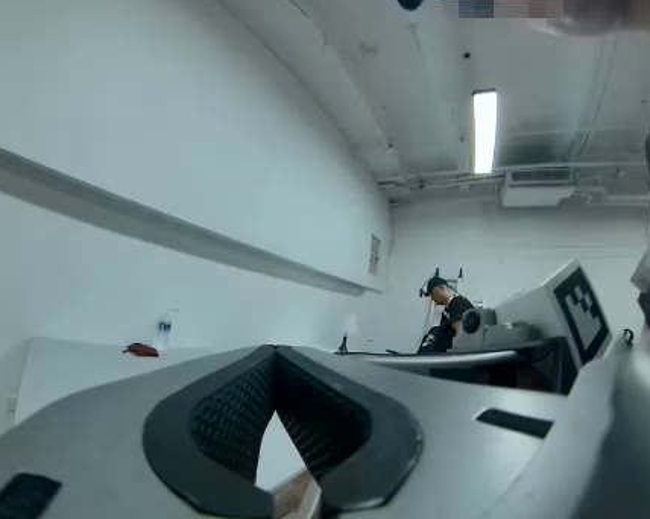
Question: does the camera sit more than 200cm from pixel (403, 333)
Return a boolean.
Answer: True

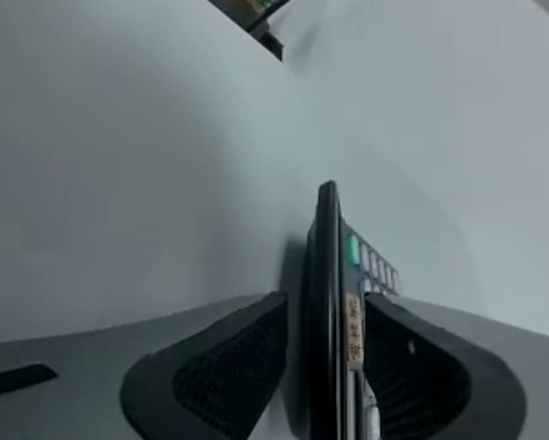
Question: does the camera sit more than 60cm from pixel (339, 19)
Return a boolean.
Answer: True

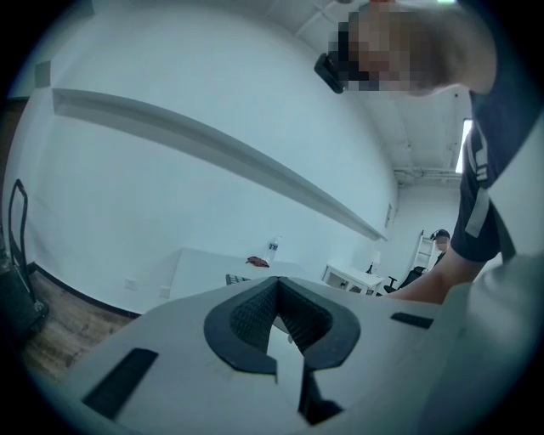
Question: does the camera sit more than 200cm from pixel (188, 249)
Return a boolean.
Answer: False

